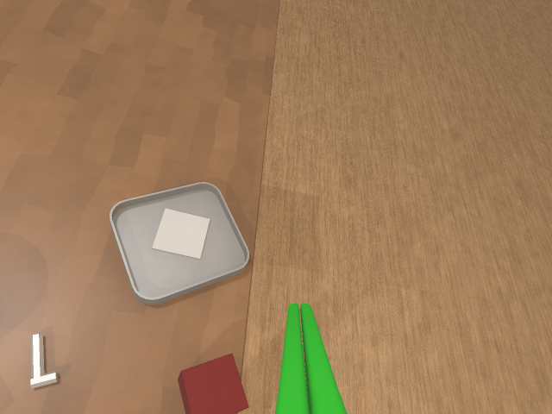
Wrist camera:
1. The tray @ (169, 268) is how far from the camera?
approximately 43.1 cm
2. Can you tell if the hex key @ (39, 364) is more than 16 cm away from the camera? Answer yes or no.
yes
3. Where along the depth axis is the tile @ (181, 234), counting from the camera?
approximately 45.5 cm
